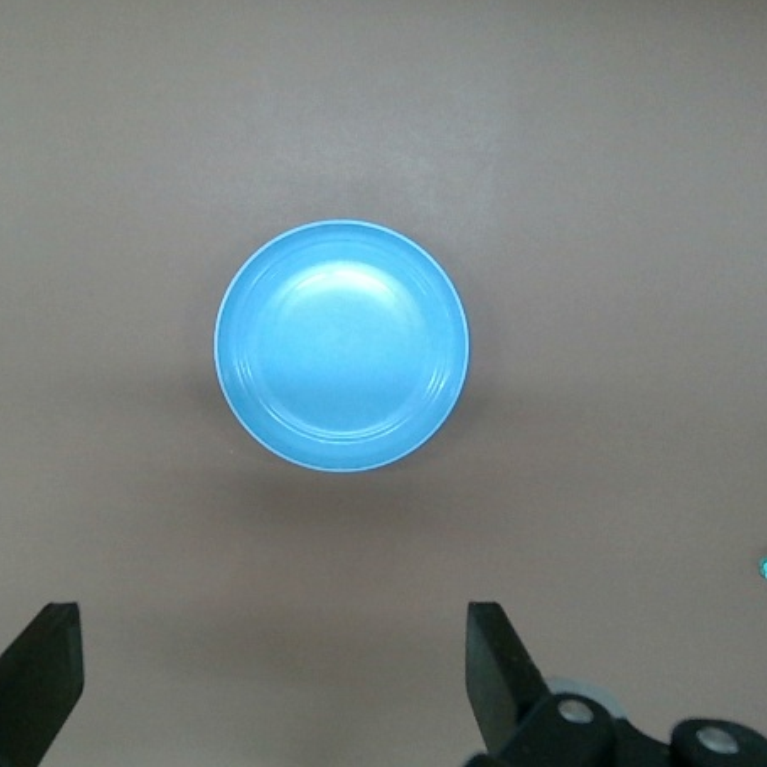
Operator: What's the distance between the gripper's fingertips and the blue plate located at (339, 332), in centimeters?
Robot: 37.5 centimeters
